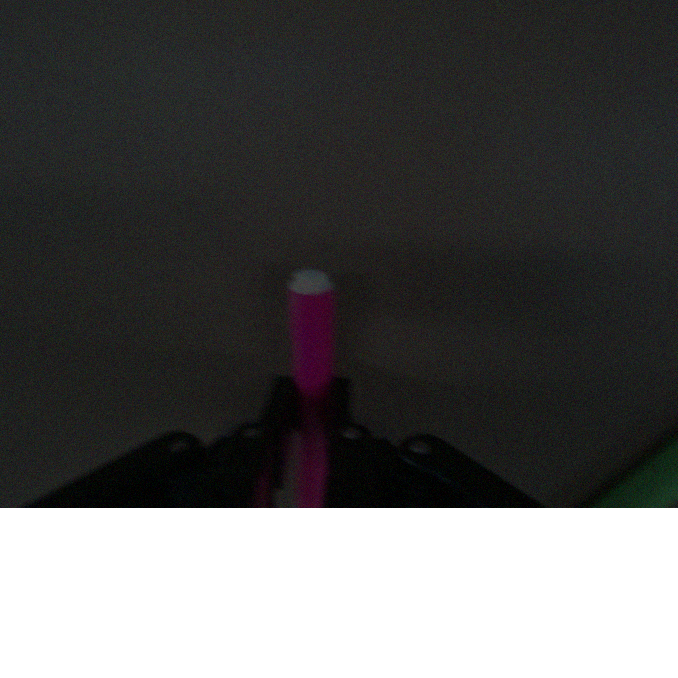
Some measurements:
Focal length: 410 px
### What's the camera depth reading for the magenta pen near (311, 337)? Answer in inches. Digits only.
5.4

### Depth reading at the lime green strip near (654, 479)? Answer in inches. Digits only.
6.8

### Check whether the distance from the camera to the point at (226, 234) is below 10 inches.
yes

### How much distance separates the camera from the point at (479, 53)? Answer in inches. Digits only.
6.0

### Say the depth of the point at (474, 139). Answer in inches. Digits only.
6.2

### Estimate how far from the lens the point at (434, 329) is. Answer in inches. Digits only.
6.8

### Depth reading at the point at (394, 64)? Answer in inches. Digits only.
6.1

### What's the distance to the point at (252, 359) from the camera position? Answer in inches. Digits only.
7.0

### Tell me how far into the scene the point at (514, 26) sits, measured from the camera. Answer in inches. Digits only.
5.9

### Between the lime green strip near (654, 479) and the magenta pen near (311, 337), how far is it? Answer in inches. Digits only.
6.3

